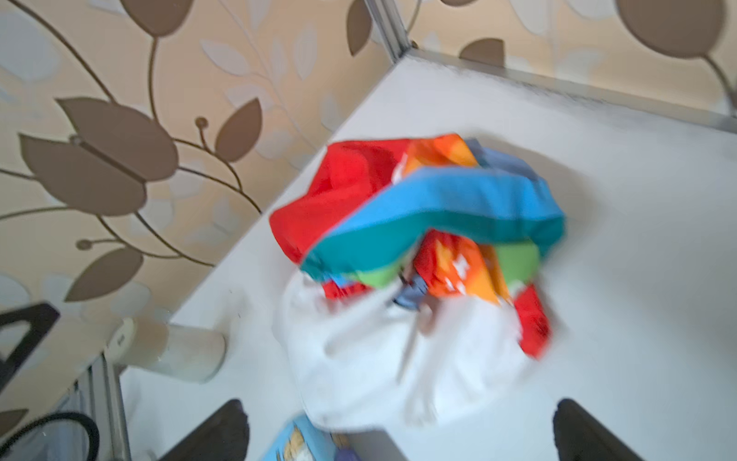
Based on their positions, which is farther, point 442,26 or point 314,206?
point 442,26

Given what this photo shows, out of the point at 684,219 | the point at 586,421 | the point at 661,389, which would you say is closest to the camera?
the point at 586,421

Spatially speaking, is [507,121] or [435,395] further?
[507,121]

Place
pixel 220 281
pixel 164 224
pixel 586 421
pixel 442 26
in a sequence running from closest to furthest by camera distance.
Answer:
1. pixel 586 421
2. pixel 442 26
3. pixel 220 281
4. pixel 164 224

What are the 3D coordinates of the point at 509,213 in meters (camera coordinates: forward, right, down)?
(0.260, 0.123, -0.014)

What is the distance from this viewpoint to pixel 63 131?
0.435 m

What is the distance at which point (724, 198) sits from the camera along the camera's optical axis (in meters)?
0.239

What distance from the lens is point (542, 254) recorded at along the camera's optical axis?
28.5cm

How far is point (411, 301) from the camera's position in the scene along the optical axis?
295 millimetres

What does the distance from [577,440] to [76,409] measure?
742 mm

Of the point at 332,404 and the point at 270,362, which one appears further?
the point at 270,362

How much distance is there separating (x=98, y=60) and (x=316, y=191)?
0.968 ft

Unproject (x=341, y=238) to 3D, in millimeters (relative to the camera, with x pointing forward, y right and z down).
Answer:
(271, -22, 7)

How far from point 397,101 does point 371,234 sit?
30.6cm

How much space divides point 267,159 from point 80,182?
25.5 centimetres

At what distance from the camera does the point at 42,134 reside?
42.6cm

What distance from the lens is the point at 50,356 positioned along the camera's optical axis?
21.72 inches

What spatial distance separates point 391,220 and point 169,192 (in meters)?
0.446

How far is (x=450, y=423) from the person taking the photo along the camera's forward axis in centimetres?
26.1

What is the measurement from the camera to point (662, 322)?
0.223 m

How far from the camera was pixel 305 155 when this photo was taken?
2.038 ft

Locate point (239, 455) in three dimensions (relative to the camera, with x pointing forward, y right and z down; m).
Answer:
(0.093, -0.037, 0.062)

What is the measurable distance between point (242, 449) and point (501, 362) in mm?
234
